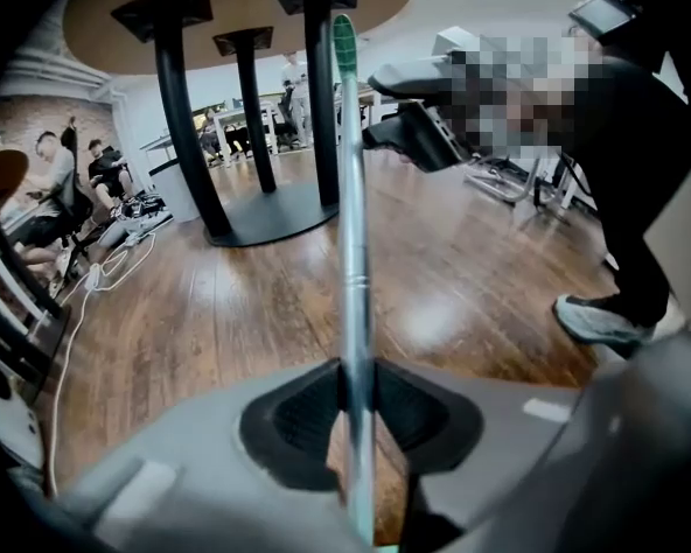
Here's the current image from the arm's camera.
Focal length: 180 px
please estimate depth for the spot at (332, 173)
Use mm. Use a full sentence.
The spot at (332, 173) lies at roughly 504 millimetres from the camera.

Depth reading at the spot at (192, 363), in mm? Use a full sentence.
The distance from the camera to the spot at (192, 363) is 207 millimetres.

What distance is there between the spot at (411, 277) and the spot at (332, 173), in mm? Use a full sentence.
distance from the spot at (411, 277) to the spot at (332, 173) is roughly 409 millimetres

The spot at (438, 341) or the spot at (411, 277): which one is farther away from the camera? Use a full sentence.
In this photo, of the spot at (438, 341) and the spot at (411, 277), the more distant one is the spot at (411, 277).

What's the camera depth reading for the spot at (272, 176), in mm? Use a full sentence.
The spot at (272, 176) sits 704 millimetres from the camera.

